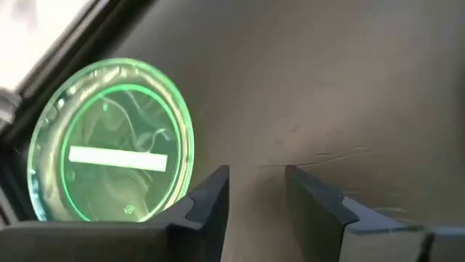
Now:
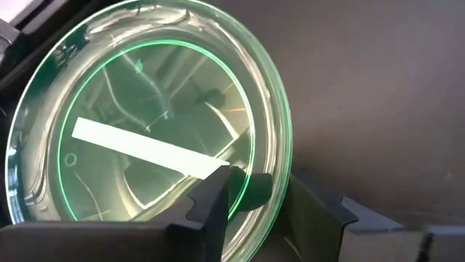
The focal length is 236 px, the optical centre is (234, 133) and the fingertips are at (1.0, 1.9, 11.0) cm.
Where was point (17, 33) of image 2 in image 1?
[20, 98]
